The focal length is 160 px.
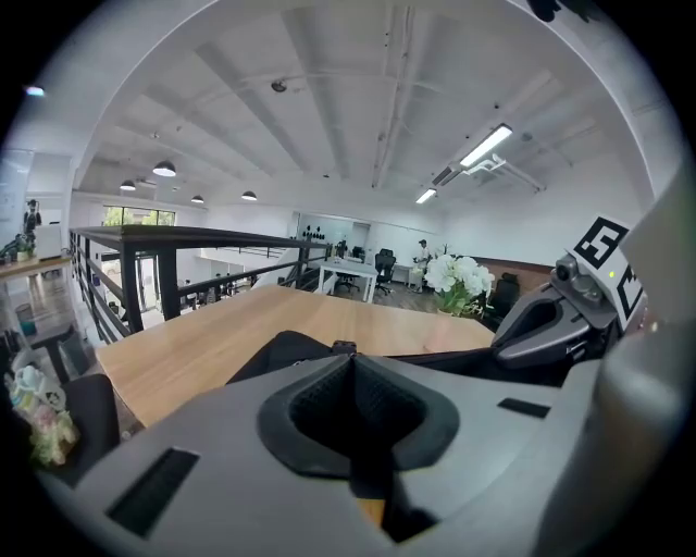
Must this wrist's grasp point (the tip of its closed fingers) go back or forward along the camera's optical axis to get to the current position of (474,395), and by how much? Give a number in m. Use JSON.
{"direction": "back", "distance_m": 0.065}

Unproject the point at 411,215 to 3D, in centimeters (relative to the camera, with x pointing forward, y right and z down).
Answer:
(504.9, 208.4, -201.7)

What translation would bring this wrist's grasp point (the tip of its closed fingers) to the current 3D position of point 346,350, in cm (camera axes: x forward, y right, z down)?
(9.0, -1.1, 4.2)

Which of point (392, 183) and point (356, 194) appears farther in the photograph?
point (356, 194)

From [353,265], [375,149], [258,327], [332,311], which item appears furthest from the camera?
[375,149]

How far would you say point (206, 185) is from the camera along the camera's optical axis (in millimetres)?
4444

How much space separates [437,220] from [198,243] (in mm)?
5861

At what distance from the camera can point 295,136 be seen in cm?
308.2

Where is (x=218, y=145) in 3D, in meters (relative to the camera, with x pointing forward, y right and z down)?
(2.871, -3.384, -3.420)

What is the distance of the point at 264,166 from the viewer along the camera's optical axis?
4416mm

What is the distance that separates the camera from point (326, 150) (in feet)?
11.804

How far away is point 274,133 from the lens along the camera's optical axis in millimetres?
2820

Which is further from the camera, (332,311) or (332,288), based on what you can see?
(332,288)

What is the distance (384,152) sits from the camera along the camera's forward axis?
3086 mm

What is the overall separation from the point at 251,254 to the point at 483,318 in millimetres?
6959

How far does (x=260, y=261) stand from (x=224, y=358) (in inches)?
233.27

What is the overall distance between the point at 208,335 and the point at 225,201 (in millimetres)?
6552

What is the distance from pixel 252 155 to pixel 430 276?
574.7 centimetres

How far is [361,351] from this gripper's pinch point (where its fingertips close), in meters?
0.331

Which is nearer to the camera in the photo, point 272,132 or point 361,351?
point 361,351

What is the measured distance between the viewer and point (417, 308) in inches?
130.72

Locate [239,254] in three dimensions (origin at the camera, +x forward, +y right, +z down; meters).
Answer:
(5.259, -3.919, -0.823)

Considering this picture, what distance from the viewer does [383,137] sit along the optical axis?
2.606 meters

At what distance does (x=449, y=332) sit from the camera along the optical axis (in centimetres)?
59.1

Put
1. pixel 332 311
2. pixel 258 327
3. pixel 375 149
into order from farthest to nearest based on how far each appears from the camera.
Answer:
pixel 375 149
pixel 332 311
pixel 258 327

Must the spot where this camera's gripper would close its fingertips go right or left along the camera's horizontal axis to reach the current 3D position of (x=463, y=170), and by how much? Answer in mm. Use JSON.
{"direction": "right", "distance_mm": 2044}

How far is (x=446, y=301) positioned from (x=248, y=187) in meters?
6.654
